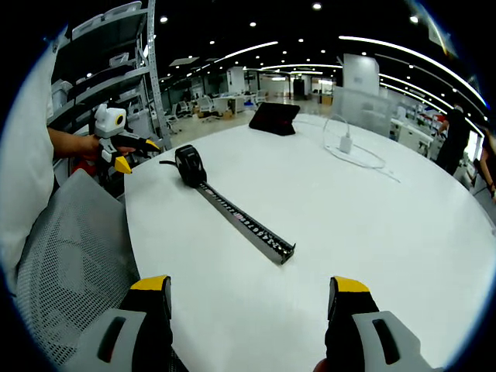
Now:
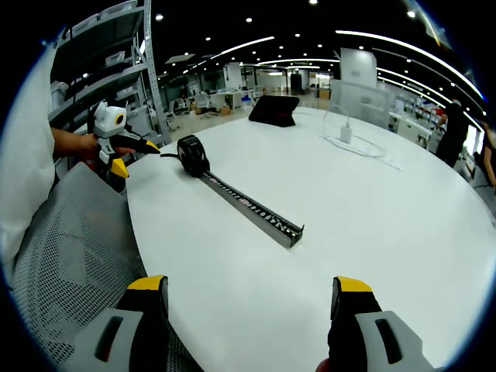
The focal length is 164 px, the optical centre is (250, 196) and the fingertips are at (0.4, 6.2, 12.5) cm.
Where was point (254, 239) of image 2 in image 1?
[246, 254]
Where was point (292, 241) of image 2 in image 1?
[283, 259]
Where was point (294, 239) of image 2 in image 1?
[285, 256]
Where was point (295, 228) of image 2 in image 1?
[286, 246]
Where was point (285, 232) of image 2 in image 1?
[277, 249]
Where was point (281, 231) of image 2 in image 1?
[273, 248]
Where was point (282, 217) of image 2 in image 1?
[275, 234]
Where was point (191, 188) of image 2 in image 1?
[187, 198]
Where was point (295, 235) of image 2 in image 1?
[286, 253]
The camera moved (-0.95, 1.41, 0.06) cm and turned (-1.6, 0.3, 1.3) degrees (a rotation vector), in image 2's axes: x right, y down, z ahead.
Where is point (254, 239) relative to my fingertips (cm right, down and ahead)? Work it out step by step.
Match in image 1: (246, 254)
Lens distortion: too large to triangulate
Depth by eye ≈ 19.8 cm
Right of the camera = (x - centre x) · depth / focal length = (254 - 250) · 19.8 / 164 = 0.5 cm
Down from the camera = (y - centre y) · depth / focal length = (239 - 196) · 19.8 / 164 = 5.2 cm
From the fingertips = (right, down, depth) - fingertips = (0.5, 5.2, 19.8) - (0.4, 6.2, 12.5) = (0.1, -1.0, 7.3) cm
If I closed now, would that point be between the fingertips? no
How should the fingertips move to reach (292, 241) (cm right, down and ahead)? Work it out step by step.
Match in image 1: (283, 259)
Lens distortion: too large to triangulate
Depth by eye ≈ 18.0 cm
Right of the camera ≈ 4.8 cm
Down from the camera ≈ 5.2 cm
From the fingertips = (right, down, depth) - fingertips = (4.8, 5.2, 18.0) - (0.4, 6.2, 12.5) = (4.4, -1.0, 5.5) cm
If I closed now, would that point be between the fingertips? no
